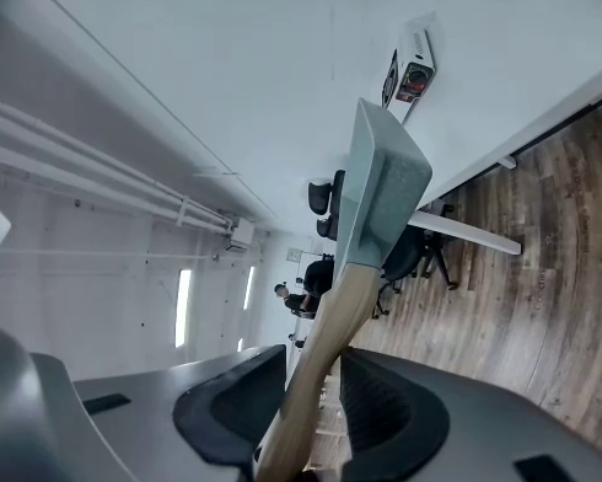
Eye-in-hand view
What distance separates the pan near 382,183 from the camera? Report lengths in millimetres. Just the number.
78
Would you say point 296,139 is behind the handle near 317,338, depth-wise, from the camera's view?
yes
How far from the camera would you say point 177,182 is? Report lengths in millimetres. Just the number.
2745
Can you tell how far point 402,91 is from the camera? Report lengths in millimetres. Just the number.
431
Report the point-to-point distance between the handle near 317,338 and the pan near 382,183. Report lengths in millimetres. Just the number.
84
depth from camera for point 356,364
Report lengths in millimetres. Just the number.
76
